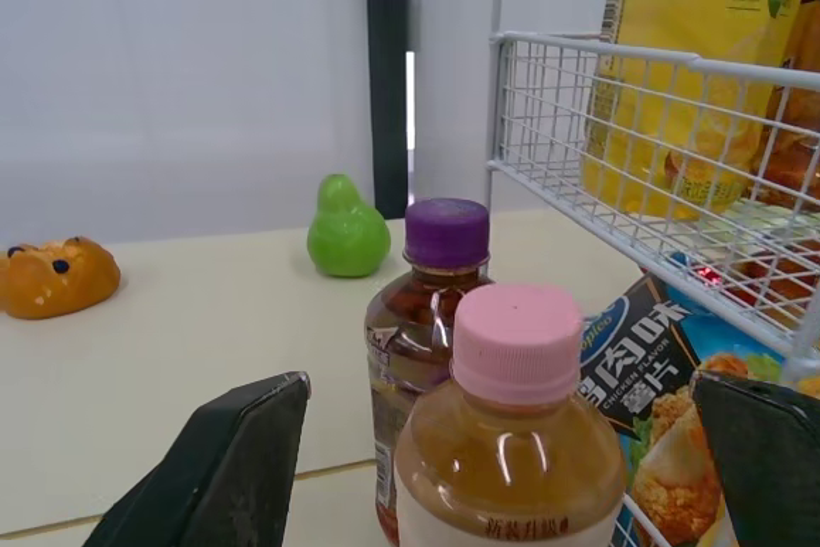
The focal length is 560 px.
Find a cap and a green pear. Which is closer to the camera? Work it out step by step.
Cap: pixel (517, 332), depth ≈ 11.8 cm
Green pear: pixel (347, 233), depth ≈ 48.1 cm
Depths: 11.8 < 48.1
Answer: cap
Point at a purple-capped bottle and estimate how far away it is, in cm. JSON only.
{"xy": [411, 313], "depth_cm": 19.9}
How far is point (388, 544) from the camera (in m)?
0.254
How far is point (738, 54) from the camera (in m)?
0.181
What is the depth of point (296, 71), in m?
0.681
